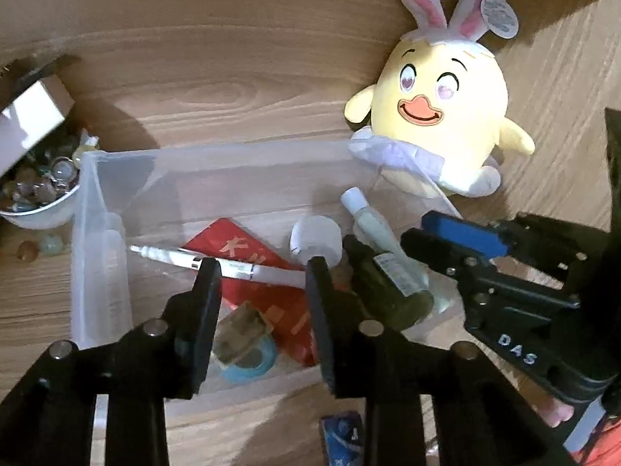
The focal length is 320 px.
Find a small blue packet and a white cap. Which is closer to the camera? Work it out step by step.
Small blue packet: pixel (342, 450), depth ≈ 14.2 cm
White cap: pixel (316, 238), depth ≈ 22.5 cm
Depths: 14.2 < 22.5
Closer to the camera: small blue packet
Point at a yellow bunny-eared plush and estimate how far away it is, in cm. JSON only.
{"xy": [439, 115], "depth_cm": 26.3}
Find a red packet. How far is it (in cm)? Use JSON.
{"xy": [235, 246], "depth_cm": 24.1}
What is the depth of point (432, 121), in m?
0.268
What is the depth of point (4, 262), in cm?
19.2
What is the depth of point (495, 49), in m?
0.286
